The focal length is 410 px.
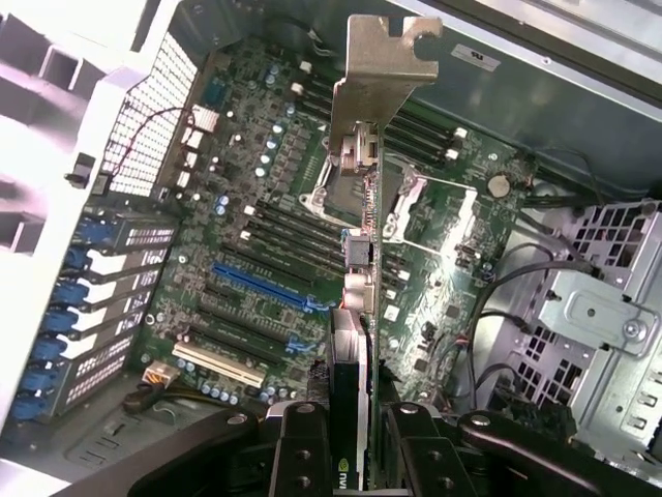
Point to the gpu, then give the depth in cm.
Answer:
[351, 343], 13.2 cm

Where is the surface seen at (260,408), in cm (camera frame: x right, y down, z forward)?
(-6.4, 14.2, 37.2)

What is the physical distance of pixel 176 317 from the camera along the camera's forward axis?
37.8 centimetres

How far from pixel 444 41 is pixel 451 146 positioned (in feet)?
0.39

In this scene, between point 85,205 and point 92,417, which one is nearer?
point 85,205

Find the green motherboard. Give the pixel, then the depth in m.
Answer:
(249, 206), 0.353 m

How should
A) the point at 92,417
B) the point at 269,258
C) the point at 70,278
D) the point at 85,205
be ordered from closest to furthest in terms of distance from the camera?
the point at 85,205, the point at 70,278, the point at 92,417, the point at 269,258

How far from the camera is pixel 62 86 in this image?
0.35m

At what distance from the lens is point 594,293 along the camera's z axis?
0.30 meters

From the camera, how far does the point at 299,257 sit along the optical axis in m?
0.37

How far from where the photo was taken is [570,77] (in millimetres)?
225

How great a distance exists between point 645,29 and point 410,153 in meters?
0.26

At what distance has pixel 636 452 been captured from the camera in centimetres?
30.5

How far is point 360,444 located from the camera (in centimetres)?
12.2

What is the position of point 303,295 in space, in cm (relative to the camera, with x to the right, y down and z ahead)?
(-2.4, 3.9, 37.5)

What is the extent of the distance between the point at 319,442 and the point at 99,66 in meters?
0.42

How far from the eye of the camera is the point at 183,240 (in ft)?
1.23

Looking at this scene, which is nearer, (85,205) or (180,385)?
(85,205)

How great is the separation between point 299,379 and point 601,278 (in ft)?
0.89
